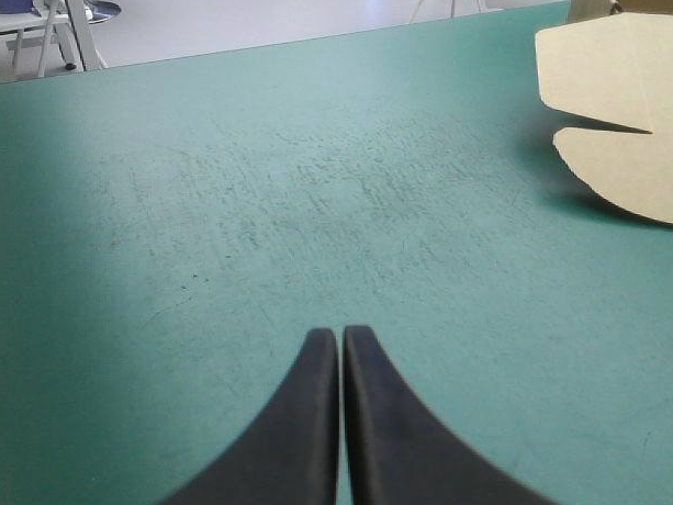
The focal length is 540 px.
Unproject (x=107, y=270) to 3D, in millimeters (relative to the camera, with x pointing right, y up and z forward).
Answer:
(-171, -13, 409)

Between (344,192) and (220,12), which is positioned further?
(220,12)

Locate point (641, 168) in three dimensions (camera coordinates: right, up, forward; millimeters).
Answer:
(267, 74, 477)

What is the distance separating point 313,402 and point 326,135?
1.662 feet

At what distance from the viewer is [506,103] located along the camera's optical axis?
635 millimetres

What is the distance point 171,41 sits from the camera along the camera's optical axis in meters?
2.730

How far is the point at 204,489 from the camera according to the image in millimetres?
65

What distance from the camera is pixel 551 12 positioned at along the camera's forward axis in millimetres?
910

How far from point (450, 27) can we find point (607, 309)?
603 mm

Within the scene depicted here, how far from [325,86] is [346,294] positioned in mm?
368

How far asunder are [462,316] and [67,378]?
25.5 cm

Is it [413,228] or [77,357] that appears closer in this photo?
[77,357]

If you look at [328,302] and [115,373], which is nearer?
[115,373]

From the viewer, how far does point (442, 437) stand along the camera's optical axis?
0.251ft

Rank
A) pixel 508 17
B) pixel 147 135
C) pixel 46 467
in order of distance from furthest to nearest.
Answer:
pixel 508 17 > pixel 147 135 > pixel 46 467

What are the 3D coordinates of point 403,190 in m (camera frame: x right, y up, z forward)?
(0.061, 0.057, 0.495)

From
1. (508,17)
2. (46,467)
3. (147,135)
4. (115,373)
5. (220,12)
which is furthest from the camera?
(220,12)

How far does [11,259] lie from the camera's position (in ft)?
1.370

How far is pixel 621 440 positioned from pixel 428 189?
25.7 centimetres

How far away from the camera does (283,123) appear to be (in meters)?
0.592

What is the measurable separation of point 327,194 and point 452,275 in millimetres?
141

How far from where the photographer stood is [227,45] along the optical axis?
2690mm

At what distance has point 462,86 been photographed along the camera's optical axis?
67.2 centimetres
